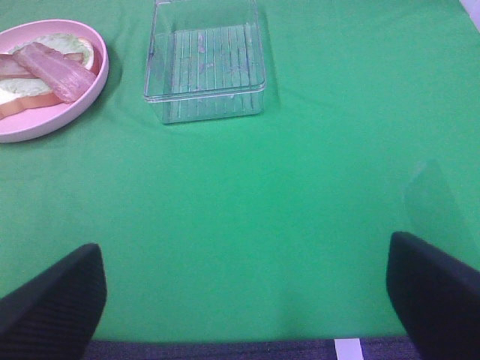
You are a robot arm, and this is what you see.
Relative to my fingers, the plate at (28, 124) is on my left.
The fingertips would come level with the plate after a forward move of 33.9cm.
